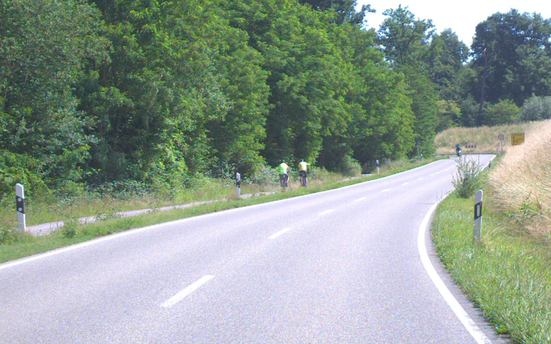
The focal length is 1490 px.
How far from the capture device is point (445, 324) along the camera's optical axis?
45.9ft

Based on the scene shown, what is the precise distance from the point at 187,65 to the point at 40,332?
1783 inches

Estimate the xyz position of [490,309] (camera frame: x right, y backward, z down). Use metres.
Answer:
(2.18, -15.03, 1.39)

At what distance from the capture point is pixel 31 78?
165 ft

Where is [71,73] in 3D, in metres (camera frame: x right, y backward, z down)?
(-7.13, -52.01, -3.40)

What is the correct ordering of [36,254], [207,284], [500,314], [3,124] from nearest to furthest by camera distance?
[500,314], [207,284], [36,254], [3,124]

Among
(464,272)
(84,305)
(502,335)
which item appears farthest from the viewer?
(464,272)

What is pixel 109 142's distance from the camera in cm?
5683

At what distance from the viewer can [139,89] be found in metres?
62.3

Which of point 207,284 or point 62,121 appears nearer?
point 207,284

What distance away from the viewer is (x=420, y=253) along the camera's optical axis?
24074 mm

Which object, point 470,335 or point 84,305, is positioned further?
point 84,305

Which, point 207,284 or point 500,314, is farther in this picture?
point 207,284

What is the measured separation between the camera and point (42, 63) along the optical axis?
50597 millimetres

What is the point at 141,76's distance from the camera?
191 ft

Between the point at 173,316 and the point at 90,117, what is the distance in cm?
3832

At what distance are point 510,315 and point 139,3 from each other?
46.6 m

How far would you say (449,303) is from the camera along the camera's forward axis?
52.2 feet

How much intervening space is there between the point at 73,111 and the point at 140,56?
4.86m

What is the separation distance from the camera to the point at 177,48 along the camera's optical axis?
57.2m

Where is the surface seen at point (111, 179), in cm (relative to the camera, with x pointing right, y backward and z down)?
(-626, -5676, 29)

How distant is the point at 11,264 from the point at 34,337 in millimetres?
8100

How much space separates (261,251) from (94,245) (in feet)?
9.72
